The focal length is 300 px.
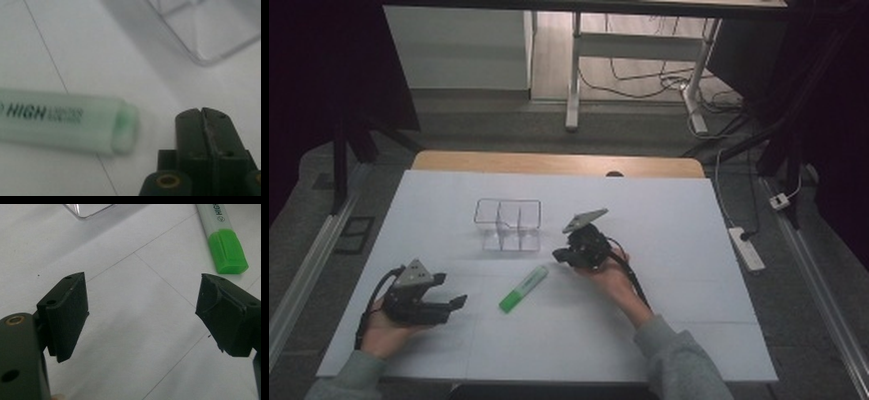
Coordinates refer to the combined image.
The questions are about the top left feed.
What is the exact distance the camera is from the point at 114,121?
12.6 centimetres

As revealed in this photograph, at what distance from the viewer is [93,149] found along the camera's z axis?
12.8 cm

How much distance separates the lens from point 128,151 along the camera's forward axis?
0.132 metres

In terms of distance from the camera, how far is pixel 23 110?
139 mm

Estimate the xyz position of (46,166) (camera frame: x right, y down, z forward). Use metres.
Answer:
(-0.037, 0.031, 0.138)

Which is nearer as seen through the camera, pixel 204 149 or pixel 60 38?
pixel 204 149

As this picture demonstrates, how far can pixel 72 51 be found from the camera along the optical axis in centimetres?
17.1

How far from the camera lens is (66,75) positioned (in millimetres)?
163

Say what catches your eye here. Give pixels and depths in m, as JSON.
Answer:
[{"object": "green highlighter", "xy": [15, 117], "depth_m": 0.138}]

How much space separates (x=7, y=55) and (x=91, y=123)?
0.267 feet

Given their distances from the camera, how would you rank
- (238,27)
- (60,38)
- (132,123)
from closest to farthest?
(132,123) → (238,27) → (60,38)

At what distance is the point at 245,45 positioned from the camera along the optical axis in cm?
14.8

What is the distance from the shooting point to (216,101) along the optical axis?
0.136 metres

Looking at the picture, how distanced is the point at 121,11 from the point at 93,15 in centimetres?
1.7

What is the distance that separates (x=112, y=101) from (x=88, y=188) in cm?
3.9

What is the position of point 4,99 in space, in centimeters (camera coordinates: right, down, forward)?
(-5.6, 0.1, 14.4)

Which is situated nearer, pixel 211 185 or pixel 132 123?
pixel 211 185

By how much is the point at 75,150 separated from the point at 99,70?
4.5 cm
